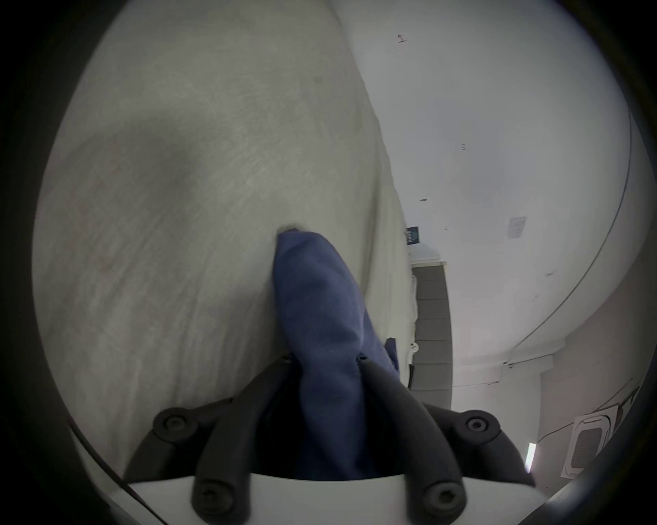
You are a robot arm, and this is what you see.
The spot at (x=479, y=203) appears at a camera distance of 102 cm.
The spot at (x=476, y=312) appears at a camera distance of 204 cm.
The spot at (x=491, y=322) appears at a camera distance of 220 cm.
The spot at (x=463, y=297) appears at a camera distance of 185 cm.
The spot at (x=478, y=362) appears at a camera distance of 387 cm.
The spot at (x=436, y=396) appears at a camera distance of 84 cm.
